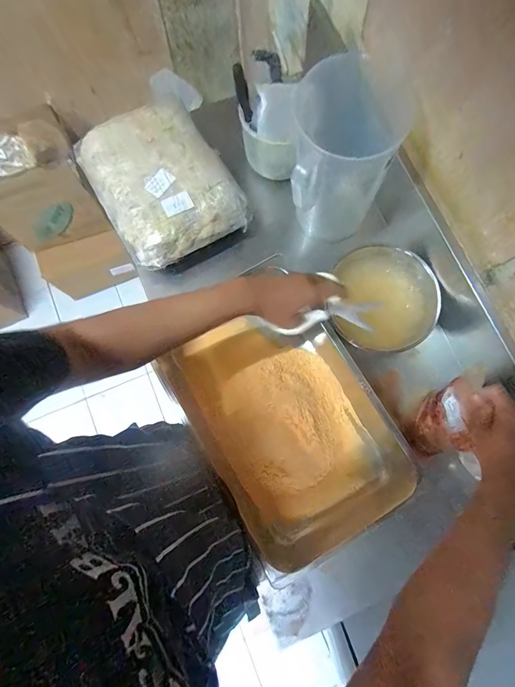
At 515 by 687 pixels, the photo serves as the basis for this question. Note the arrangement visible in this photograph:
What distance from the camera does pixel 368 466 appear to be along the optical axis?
0.647 metres

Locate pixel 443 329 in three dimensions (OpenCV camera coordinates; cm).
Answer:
(38.8, -2.5, 67.3)

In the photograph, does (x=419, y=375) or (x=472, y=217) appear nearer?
(x=472, y=217)

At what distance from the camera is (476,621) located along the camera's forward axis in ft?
0.994

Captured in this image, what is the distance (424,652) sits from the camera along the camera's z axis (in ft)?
0.975

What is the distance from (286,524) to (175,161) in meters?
0.785

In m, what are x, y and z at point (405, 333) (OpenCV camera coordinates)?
(0.326, -0.018, 0.712)

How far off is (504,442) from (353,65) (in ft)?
2.127

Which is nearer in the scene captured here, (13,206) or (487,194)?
(487,194)

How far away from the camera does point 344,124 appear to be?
685 millimetres

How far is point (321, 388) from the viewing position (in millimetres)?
679

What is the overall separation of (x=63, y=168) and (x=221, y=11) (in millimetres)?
727

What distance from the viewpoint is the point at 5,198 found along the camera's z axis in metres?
1.275

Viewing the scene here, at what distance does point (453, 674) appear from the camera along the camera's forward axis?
27.6 centimetres

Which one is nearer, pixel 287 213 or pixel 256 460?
pixel 256 460

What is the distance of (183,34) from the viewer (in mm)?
1219

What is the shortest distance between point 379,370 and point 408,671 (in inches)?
20.79

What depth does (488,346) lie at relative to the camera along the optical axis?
0.629m

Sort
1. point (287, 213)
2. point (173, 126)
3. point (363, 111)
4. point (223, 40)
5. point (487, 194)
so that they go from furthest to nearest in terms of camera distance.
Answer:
1. point (223, 40)
2. point (287, 213)
3. point (173, 126)
4. point (363, 111)
5. point (487, 194)

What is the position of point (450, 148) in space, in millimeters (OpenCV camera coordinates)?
(327, -324, 568)

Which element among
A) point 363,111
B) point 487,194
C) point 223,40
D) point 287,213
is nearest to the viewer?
point 487,194

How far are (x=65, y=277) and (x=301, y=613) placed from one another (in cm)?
166.3

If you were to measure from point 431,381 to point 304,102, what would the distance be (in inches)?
23.52
